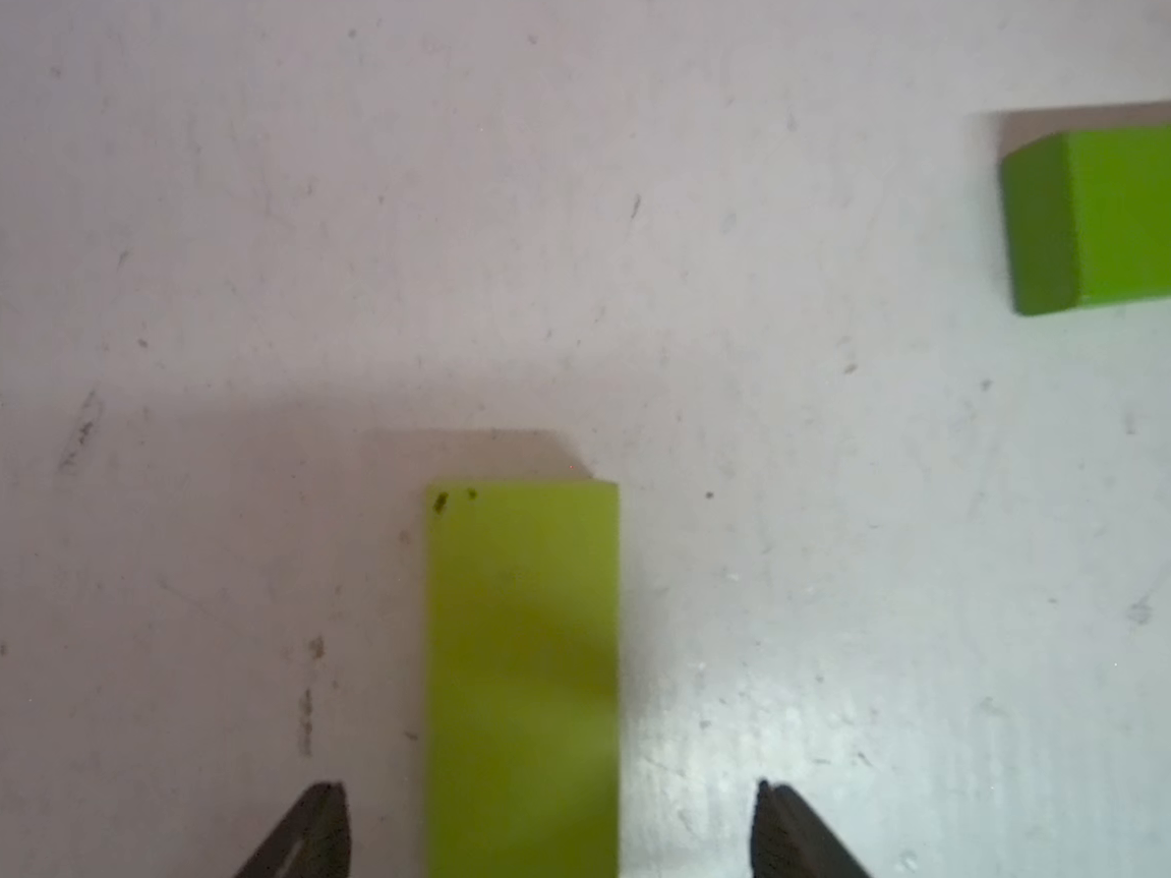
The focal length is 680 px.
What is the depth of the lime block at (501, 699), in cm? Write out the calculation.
Physical size: about 2.9 cm
Opposite edges: (425, 699), (619, 699)
Apparent size = 619 - 425 = 194 px
Depth = focal length * physical size / apparent size = 680 * 2.9 / 194 = 10.2 cm
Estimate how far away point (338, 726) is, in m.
0.11
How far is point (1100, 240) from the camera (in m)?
0.12
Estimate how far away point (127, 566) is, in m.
0.10
